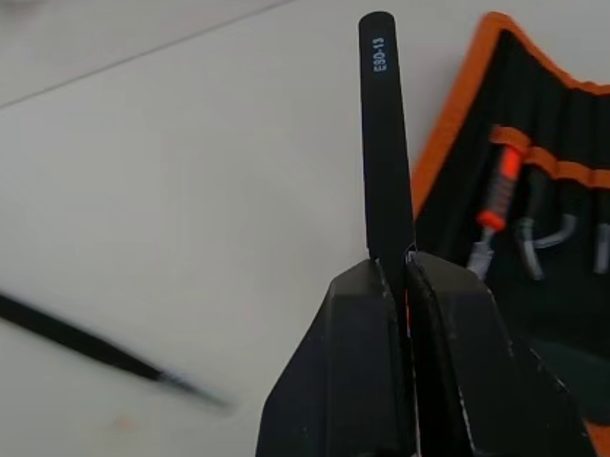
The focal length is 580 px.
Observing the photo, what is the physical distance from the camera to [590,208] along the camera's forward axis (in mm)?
224

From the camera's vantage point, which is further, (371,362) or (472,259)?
(472,259)

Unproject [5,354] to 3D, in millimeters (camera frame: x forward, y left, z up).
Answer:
(188, 94, -39)

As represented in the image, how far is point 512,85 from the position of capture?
26.0 cm

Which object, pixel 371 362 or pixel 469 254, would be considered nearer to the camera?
pixel 371 362

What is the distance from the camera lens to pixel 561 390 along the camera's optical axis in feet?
0.21

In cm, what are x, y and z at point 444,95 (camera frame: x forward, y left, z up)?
(26.3, -6.5, 6.2)

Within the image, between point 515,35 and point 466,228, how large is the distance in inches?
4.73

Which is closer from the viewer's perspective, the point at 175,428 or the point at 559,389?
the point at 559,389

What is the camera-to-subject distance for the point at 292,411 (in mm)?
64

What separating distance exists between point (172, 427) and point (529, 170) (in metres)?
0.17

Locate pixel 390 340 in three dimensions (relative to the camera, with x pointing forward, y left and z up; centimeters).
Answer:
(6.8, -1.0, -1.3)

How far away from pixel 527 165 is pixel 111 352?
0.571 ft

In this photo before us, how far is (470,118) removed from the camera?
24.7 cm

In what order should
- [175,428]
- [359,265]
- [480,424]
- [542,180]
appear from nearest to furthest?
[480,424], [359,265], [175,428], [542,180]

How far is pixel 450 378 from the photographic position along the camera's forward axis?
6.3cm

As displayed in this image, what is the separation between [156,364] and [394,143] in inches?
4.39

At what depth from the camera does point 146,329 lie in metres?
0.19

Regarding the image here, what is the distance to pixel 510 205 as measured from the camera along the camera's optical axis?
22.2 cm

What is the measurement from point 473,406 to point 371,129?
0.241 feet

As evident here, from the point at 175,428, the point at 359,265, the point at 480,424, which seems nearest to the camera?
the point at 480,424

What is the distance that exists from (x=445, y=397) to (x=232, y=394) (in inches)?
5.01

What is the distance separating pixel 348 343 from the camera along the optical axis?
6.8cm
